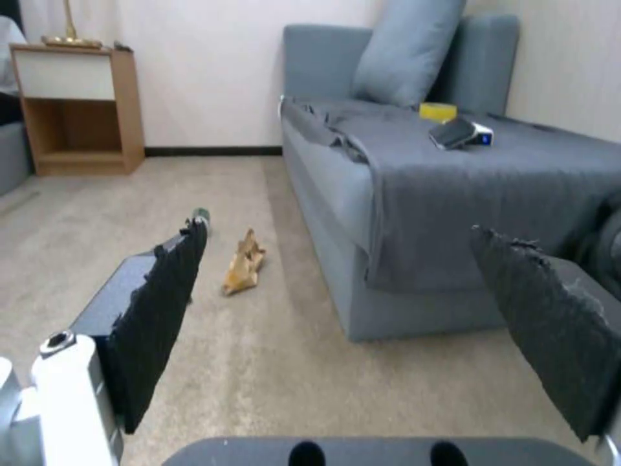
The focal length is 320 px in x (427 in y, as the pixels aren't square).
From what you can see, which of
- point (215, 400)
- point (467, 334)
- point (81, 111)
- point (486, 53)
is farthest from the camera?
point (81, 111)

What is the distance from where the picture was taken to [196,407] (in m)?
0.547

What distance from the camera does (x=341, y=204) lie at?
0.626m

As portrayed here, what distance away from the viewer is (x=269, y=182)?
157.7cm

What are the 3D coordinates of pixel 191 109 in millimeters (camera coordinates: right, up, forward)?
(-711, 560, 1858)

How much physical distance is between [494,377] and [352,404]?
300 mm

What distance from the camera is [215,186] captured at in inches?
59.28

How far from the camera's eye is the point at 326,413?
1.794 feet

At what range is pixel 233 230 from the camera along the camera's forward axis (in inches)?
44.27

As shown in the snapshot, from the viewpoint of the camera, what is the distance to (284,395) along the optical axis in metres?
0.575

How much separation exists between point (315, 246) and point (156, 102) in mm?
1367

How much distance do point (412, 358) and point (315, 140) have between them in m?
0.481

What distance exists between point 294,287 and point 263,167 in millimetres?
1039

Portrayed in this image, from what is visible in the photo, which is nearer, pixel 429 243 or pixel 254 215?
pixel 429 243

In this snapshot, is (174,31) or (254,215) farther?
(174,31)

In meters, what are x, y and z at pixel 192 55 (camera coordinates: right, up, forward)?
(-0.678, 0.769, 1.785)

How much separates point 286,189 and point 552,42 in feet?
3.510

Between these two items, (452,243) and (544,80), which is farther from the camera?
(544,80)

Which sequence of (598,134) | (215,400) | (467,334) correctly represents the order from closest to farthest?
1. (215,400)
2. (467,334)
3. (598,134)

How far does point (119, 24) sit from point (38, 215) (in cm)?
96.0

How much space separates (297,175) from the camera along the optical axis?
1.223 metres

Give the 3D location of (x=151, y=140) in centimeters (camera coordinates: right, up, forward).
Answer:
(-95.0, 42.0, 185.8)

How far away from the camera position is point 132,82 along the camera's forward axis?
5.581 ft
